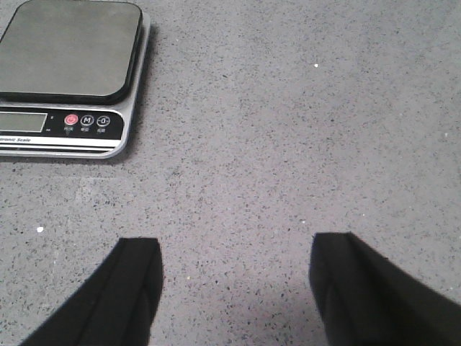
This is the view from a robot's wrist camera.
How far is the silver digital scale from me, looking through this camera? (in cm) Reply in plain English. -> Roughly 34.5 cm.
